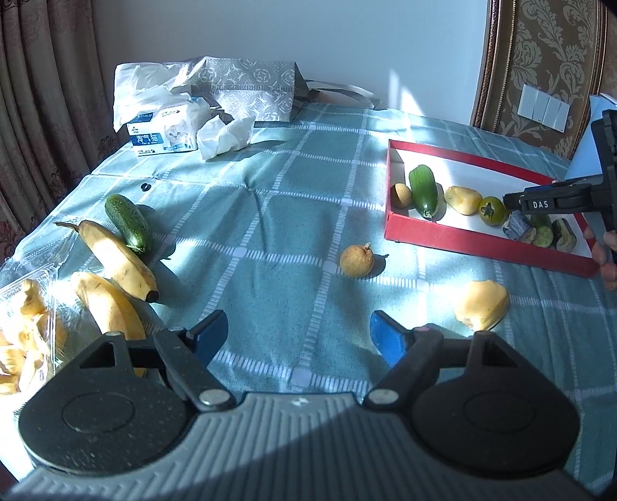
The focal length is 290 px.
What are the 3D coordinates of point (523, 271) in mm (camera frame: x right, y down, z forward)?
(246, 30, 244)

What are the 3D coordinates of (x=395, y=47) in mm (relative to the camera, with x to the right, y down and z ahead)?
(249, -506, 584)

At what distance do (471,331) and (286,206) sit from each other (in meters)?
0.231

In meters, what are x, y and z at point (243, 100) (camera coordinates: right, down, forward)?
(-0.103, -0.268, 0.480)

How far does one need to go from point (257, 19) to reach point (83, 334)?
808 mm

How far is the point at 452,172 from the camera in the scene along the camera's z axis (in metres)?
0.375

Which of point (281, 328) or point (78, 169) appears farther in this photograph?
point (78, 169)

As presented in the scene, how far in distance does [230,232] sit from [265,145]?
0.661 ft

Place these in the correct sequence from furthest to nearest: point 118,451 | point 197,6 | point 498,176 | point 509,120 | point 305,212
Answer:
point 197,6
point 509,120
point 498,176
point 305,212
point 118,451

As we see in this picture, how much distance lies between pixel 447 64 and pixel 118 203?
0.781 metres

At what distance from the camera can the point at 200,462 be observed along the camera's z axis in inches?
1.57

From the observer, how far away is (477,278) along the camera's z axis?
245mm

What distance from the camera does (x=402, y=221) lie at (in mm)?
258

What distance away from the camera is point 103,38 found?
25.97 inches

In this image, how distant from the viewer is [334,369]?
0.623 feet

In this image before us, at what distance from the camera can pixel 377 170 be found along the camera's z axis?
381 millimetres

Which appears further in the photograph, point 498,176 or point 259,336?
point 498,176

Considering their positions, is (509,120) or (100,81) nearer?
(509,120)

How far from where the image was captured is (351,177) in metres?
0.367

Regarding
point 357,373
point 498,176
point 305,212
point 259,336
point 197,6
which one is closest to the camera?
point 357,373

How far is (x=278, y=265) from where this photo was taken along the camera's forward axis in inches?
10.25

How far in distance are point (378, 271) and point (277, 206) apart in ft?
0.445

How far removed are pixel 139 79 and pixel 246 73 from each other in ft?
0.640
